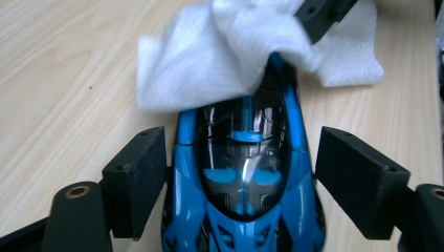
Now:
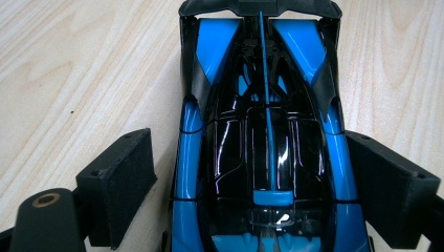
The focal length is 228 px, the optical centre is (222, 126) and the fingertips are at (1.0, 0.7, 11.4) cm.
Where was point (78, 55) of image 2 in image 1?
[96, 45]
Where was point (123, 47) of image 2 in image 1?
[133, 42]
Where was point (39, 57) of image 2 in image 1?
[63, 45]
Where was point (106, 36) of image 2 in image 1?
[119, 32]
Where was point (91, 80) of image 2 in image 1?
[107, 65]
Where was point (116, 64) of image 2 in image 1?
[128, 54]
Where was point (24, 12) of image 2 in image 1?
[50, 9]
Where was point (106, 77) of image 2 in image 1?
[119, 63]
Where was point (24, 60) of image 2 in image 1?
[50, 46]
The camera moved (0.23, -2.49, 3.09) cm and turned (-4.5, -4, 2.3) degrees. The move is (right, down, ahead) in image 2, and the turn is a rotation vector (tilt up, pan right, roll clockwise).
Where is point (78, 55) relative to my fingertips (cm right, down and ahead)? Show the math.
In image 1: (96, 45)
Lens distortion: small
Without the rotation = (96, 45) rotated by (4.5, 4, -2.3) degrees = (109, 32)
Parallax in x = 109 - 78 = 31 px
Pixels from centre = 109 - 222 = -113 px
Depth = (focal length * move right - pixels from centre * move ahead) / parallax = (228 * 0.23 - (-113) * 3.09) / 31 = (52.44 - (-349.17)) / 31 = 401.61 / 31 = 13.0 cm
Right of the camera = (x - centre x) * depth / focal length = (78 - 222) * 13.0 / 228 = -8.2 cm
Down from the camera = (y - centre y) * depth / focal length = (55 - 126) * 13.0 / 228 = -4.0 cm
From the fingertips = (right, down, depth) - fingertips = (-8.2, -4.0, 13.0) - (1.0, 0.7, 11.4) = (-9.2, -4.7, 1.6) cm
If I closed now, would that point be between the fingertips? no
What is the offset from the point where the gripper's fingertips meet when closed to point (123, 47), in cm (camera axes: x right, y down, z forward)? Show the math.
In image 1: (133, 42)
Lens distortion: small
Without the rotation = (133, 42) rotated by (4.5, 4, -2.3) degrees = (145, 27)
Parallax in x = 145 - 123 = 22 px
Pixels from centre = 145 - 222 = -77 px
Depth = (focal length * move right - pixels from centre * move ahead) / parallax = (228 * 0.23 - (-77) * 3.09) / 22 = (52.44 - (-237.93)) / 22 = 290.37 / 22 = 13.2 cm
Right of the camera = (x - centre x) * depth / focal length = (123 - 222) * 13.2 / 228 = -5.7 cm
Down from the camera = (y - centre y) * depth / focal length = (47 - 126) * 13.2 / 228 = -4.6 cm
From the fingertips = (right, down, depth) - fingertips = (-5.7, -4.6, 13.2) - (1.0, 0.7, 11.4) = (-6.7, -5.3, 1.8) cm
If I closed now, would that point be between the fingertips? no
